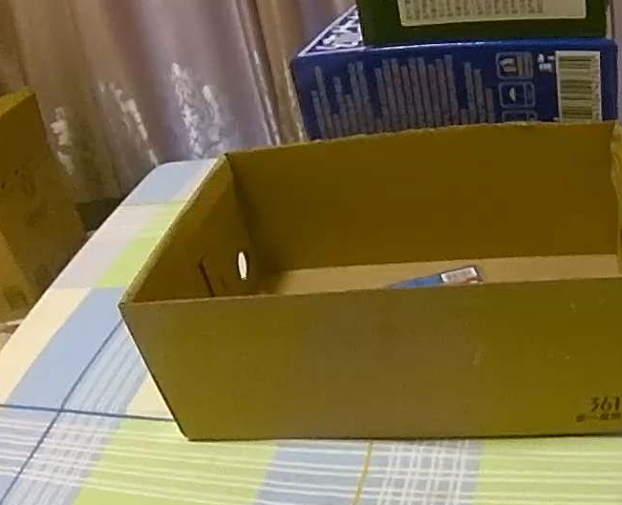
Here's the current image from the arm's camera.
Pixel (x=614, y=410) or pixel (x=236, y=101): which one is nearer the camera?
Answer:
pixel (x=614, y=410)
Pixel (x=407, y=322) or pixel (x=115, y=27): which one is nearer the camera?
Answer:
pixel (x=407, y=322)
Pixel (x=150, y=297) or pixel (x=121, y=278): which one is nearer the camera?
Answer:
pixel (x=150, y=297)
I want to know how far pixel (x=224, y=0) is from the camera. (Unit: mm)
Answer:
1700 mm
